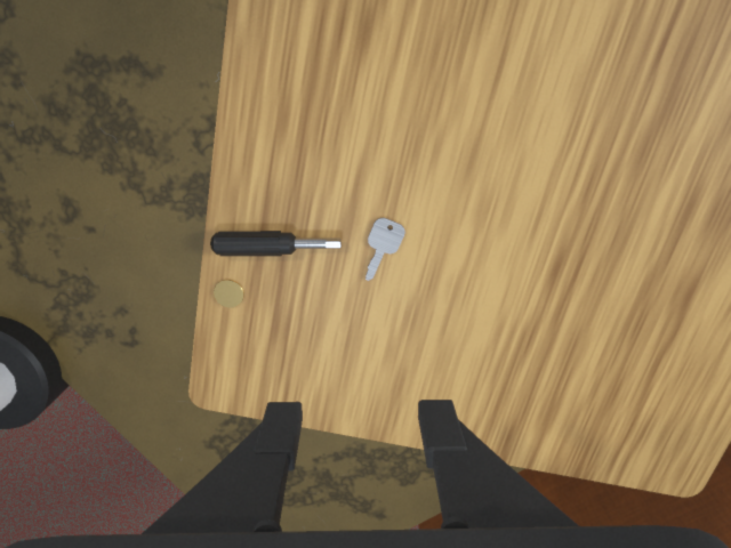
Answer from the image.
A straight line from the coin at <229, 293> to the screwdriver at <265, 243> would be 0.055 meters long.
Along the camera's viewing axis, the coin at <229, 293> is 0.364 meters out.
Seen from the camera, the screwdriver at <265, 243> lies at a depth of 0.336 meters.
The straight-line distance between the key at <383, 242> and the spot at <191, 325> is 0.158 meters.
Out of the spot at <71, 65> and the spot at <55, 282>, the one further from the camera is the spot at <55, 282>.
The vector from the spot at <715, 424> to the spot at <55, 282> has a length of 0.517 meters.
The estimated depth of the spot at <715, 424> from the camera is 0.399 meters.
